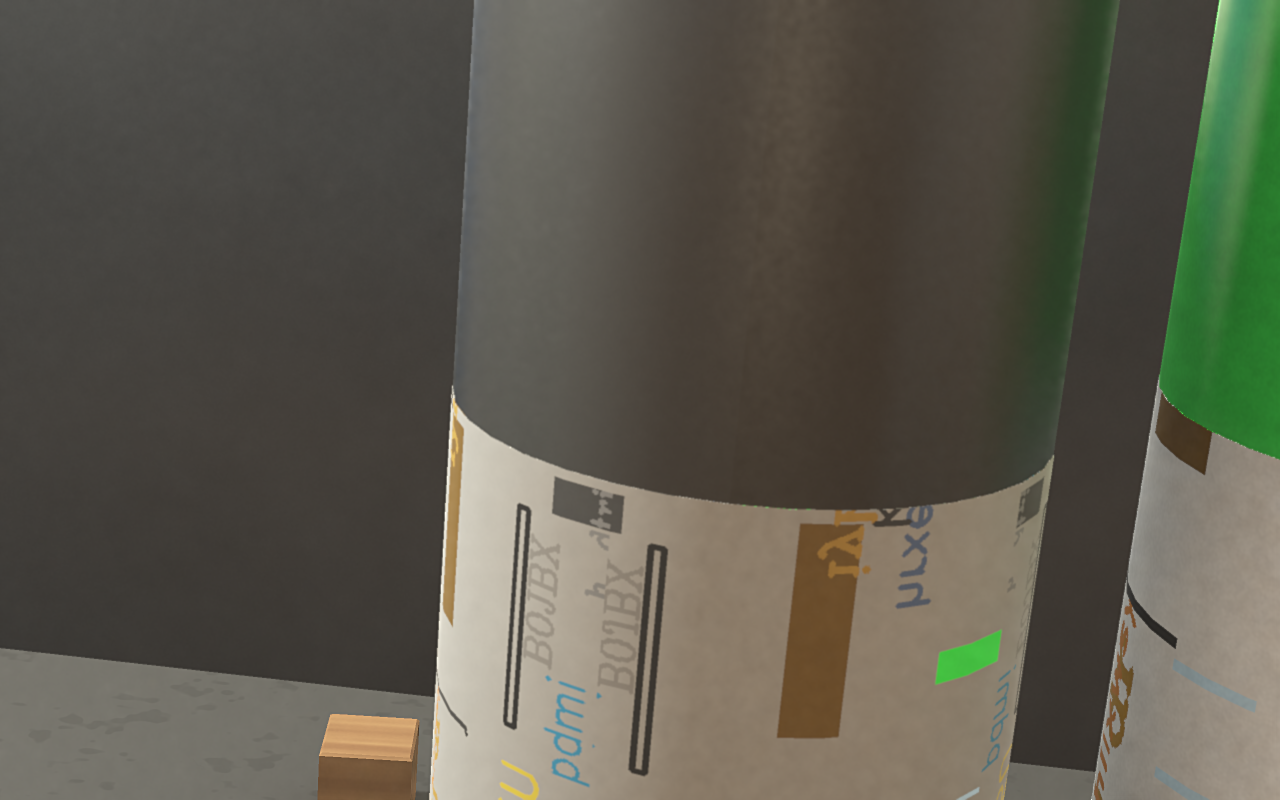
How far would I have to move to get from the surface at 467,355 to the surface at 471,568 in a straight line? 1.2 inches
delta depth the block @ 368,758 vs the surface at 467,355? 7.4 inches
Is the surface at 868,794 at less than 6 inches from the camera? No
